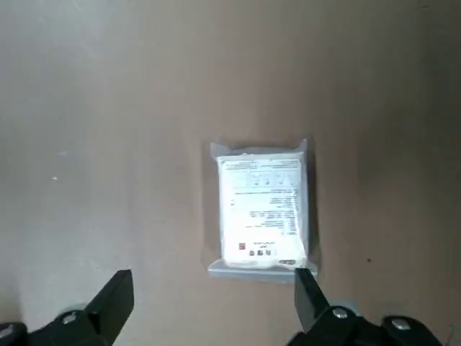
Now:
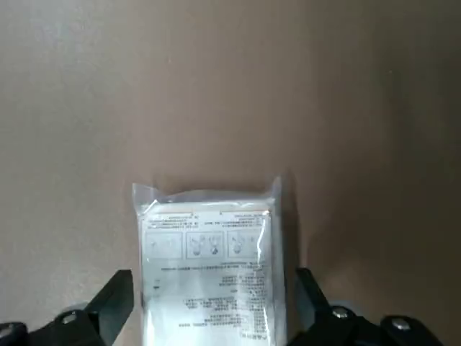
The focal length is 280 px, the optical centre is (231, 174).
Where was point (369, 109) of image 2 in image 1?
[366, 95]
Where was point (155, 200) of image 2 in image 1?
[225, 153]
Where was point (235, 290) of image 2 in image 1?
[279, 206]
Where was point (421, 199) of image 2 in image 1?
[396, 155]
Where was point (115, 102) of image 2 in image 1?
[197, 88]
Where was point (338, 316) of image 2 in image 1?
on the gripper
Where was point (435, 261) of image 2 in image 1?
[403, 194]
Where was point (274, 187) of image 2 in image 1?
[302, 145]
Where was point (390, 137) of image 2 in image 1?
[379, 114]
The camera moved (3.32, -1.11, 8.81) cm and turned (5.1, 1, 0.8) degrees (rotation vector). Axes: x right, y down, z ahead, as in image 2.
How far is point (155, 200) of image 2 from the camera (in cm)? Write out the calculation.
Match in image 1: (225, 153)
Lens distortion: small
Without the rotation = (225, 153) rotated by (-5.1, -1, -0.8) degrees = (220, 178)
Shift in x = 220 - 155 = 65 px
Pixels from centre = 220 - 231 = -11 px
Depth = (focal length · move right - pixels from centre · move ahead) / shift = (280 · 3.32 - (-11) · 8.81) / 65 = (929.6 - (-96.91)) / 65 = 1026.51 / 65 = 15.8 cm
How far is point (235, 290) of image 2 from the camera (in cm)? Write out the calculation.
Match in image 1: (279, 206)
Lens distortion: small
Without the rotation = (279, 206) rotated by (-5.1, -1, -0.8) degrees = (275, 231)
Shift in y = 231 - 290 = -59 px
Pixels from centre = 231 - 174 = 57 px
Depth = (focal length · move down - pixels from centre · move ahead) / shift = (280 · (-1.11) - 57 · 8.81) / (-59) = (-310.8 - 502.17) / (-59) = -812.97 / (-59) = 13.8 cm
